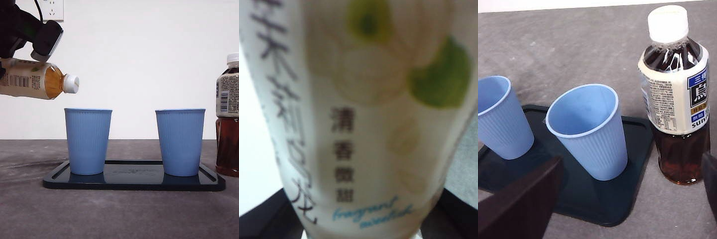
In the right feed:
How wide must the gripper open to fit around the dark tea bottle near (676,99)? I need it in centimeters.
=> I'd say 5.6 cm.
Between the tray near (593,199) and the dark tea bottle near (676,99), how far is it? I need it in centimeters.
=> Approximately 17.8 cm.
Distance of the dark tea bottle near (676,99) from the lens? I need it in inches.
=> The dark tea bottle near (676,99) sits about 8.4 in away.
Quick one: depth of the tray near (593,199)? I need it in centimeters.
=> Close to 31.5 cm.
